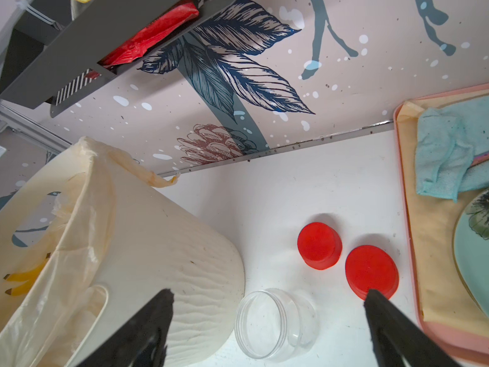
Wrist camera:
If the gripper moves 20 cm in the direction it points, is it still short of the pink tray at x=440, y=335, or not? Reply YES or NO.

NO

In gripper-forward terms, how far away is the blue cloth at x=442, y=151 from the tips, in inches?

10.0

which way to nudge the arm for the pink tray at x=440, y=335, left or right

right

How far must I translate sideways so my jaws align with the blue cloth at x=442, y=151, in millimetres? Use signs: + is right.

274

